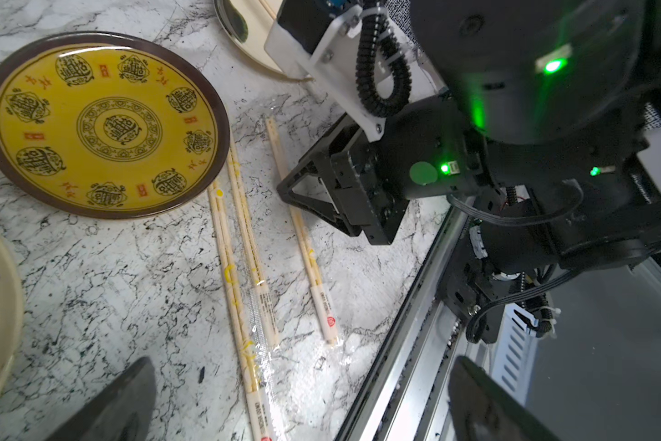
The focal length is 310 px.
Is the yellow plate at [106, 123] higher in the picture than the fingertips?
Yes.
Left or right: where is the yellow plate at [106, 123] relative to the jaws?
Left.
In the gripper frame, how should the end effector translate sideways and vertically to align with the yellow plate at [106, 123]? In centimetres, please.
13.6 centimetres to the left, then 3.4 centimetres up.
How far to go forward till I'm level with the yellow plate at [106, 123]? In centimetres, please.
Roughly 15.5 centimetres.
